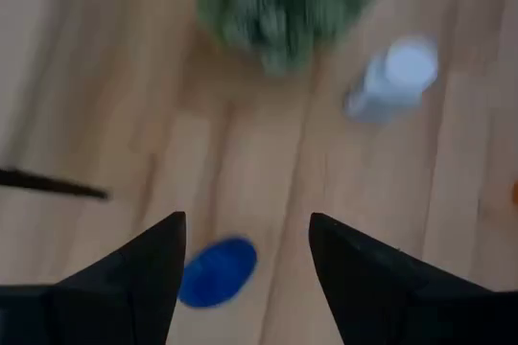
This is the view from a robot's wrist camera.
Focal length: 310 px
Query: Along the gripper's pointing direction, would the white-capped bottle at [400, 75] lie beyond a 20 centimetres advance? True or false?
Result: False
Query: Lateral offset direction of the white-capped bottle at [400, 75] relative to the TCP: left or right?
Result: Right
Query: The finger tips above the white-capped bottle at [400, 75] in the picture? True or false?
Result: False
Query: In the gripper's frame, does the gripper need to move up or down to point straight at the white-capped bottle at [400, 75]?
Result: Up
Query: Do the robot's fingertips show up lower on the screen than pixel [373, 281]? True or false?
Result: False
